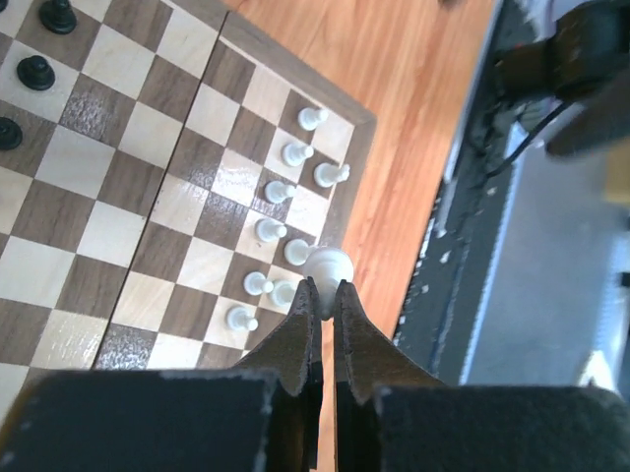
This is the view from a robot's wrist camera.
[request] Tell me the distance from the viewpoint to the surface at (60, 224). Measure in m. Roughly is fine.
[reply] 0.23 metres
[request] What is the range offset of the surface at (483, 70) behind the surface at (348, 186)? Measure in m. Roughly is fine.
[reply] 0.13 metres
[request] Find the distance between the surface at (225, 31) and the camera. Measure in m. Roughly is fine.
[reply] 0.28 metres
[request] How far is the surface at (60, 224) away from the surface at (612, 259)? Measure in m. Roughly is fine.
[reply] 0.81 metres
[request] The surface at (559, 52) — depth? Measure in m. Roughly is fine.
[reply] 0.40 metres
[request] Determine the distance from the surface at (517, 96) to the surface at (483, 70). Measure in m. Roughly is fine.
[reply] 0.05 metres
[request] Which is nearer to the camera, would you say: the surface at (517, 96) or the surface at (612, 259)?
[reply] The surface at (517, 96)
